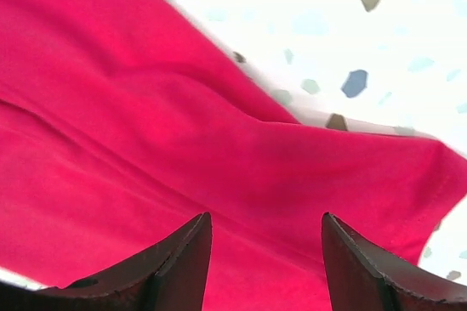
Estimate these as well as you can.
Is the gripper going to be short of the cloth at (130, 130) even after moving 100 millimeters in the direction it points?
no
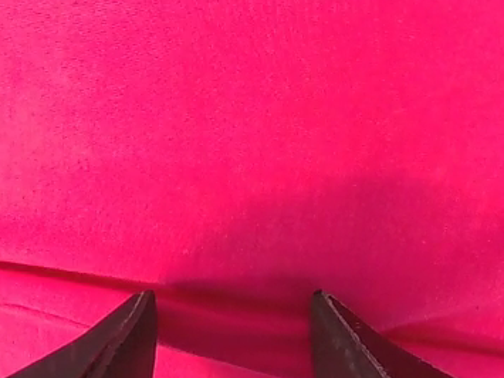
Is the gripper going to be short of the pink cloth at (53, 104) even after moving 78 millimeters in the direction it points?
no
